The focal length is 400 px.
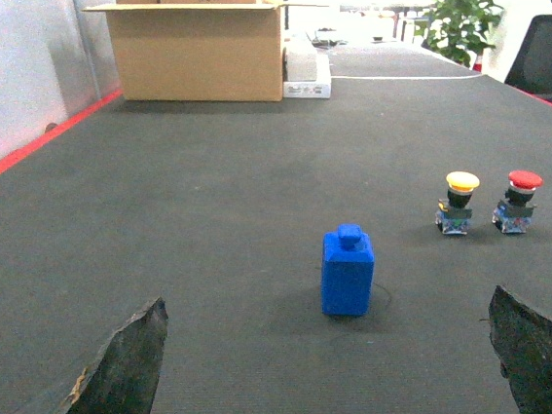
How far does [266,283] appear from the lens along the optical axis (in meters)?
0.441

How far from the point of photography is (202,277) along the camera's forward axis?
45.5 cm

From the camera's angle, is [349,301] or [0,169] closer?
[349,301]

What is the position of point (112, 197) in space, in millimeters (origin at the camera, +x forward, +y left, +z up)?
(639, 260, 15)

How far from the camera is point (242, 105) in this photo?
110.6 centimetres

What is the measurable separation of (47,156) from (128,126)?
0.684ft

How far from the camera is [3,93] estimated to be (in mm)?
822

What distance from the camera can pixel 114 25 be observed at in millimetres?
1049

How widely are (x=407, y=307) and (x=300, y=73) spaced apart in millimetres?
897

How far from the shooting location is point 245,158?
2.535 ft

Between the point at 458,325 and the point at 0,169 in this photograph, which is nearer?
the point at 458,325

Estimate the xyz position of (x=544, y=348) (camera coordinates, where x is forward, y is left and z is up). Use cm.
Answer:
(7.7, -5.5, -2.9)

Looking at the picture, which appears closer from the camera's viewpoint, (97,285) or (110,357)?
(110,357)

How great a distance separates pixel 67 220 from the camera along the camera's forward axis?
578 mm

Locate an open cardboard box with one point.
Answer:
(200, 53)

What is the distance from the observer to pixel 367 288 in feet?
1.226

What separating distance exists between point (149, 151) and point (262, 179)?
0.275 m

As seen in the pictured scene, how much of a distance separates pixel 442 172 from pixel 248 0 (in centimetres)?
68.0
